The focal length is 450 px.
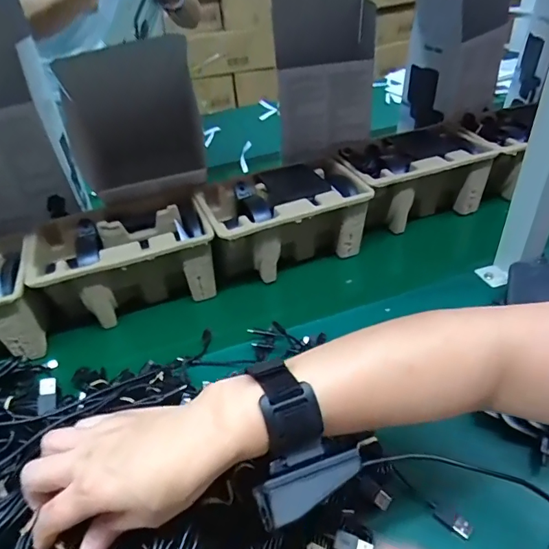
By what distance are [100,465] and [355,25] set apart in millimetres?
773

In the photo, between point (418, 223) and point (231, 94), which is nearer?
point (418, 223)

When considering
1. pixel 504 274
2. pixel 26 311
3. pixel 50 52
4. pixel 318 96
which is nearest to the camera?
pixel 26 311

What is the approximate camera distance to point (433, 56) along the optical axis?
0.765 m

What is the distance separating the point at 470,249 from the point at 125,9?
30.77 inches

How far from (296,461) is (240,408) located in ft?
0.164

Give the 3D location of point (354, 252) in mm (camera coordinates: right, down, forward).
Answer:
(120, -33, 671)

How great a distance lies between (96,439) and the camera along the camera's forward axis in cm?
28.2

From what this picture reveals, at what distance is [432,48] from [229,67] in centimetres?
151.4

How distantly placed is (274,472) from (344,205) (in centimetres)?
39.5

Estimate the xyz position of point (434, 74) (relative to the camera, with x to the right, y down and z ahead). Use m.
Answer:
(0.288, -0.360, 0.807)

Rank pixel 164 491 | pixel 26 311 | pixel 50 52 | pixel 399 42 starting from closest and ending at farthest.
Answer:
pixel 164 491
pixel 26 311
pixel 50 52
pixel 399 42

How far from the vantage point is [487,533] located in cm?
35.6

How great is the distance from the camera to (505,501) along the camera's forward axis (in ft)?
1.196

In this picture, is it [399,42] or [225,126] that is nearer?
[225,126]

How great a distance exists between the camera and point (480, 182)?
69.9cm

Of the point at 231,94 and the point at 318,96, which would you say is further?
the point at 231,94

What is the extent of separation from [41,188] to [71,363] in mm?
307

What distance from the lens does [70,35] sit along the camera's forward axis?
102.3cm

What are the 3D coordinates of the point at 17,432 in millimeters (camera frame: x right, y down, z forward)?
(-182, 111, 317)

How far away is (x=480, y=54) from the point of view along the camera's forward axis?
75.6 centimetres

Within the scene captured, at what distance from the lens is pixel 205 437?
10.46 inches

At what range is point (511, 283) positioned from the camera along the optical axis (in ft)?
1.847
